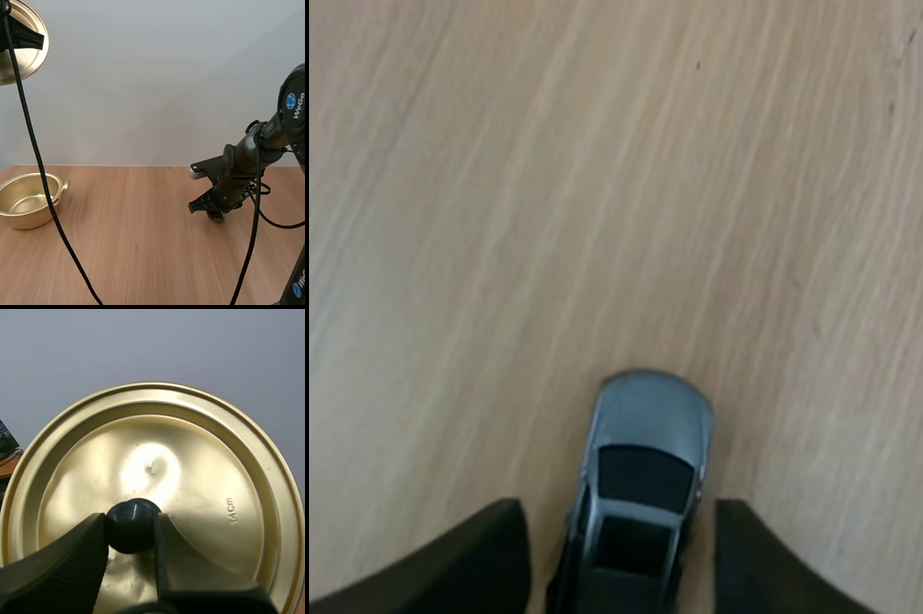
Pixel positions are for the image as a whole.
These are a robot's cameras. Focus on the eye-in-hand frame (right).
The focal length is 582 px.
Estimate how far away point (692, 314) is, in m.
0.139
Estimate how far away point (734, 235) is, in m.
0.143
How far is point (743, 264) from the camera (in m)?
0.143
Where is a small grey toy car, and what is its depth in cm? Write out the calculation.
Pixel: (632, 544)
Opposite edges: (570, 518), (682, 545)
Apparent size = √((682 - 570)² + (545 - 518)²) = 115 px
Actual size ≈ 2.3 cm
Distance from the camera = focal length · actual size / apparent size = 582 · 2.3 / 115 = 11.6 cm
